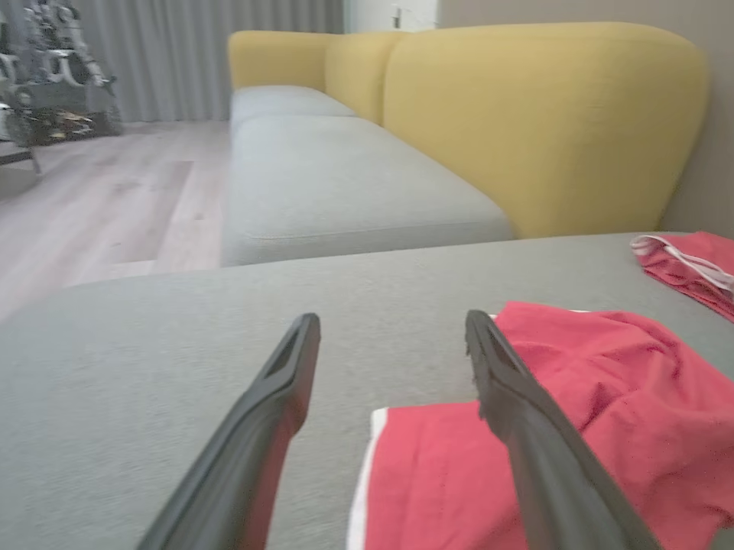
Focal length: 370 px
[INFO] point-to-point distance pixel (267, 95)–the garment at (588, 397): 92.5 inches
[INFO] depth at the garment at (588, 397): 8.0 inches
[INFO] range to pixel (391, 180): 31.9 inches
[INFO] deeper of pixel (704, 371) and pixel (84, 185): pixel (84, 185)
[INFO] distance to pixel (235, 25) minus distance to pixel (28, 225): 68.6 inches
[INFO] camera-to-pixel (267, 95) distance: 85.5 inches
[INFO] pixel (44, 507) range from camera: 8.6 inches
